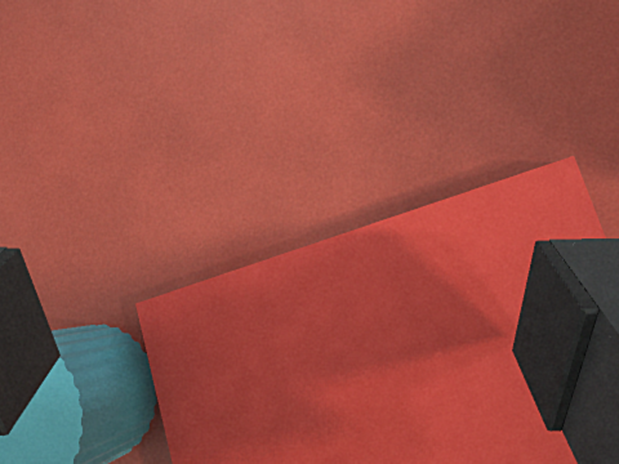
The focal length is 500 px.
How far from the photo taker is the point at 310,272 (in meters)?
0.115

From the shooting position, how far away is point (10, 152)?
0.155 metres

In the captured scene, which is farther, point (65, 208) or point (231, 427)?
point (65, 208)

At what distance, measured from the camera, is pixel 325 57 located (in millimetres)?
126

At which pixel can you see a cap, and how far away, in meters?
[83,404], 0.110 meters

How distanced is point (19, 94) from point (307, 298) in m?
0.111

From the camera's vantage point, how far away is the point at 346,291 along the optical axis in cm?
11.3

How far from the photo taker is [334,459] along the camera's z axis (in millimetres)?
111

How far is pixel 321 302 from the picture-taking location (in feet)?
0.374

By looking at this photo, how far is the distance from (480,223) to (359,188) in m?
0.030

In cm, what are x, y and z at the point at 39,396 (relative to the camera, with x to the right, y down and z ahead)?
(-5.9, 3.6, 11.2)

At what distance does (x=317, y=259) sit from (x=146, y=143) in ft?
0.201

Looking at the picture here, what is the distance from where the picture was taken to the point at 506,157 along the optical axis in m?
0.111

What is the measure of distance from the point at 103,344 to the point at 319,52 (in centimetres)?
9.0

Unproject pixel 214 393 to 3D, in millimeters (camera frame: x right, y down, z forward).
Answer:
(-22, 38, 121)

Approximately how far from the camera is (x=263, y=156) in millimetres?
129

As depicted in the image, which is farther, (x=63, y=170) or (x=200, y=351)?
(x=63, y=170)
